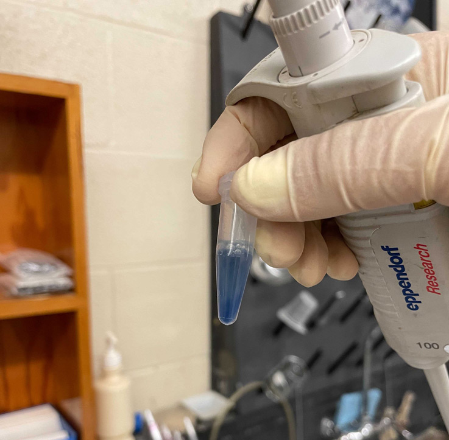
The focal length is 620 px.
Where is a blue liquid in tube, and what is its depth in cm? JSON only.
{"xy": [231, 278], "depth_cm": 15.8}
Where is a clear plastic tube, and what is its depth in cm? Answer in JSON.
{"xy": [233, 253], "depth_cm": 15.8}
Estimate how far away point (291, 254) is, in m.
0.159
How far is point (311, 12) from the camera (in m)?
0.136
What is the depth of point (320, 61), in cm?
14.1
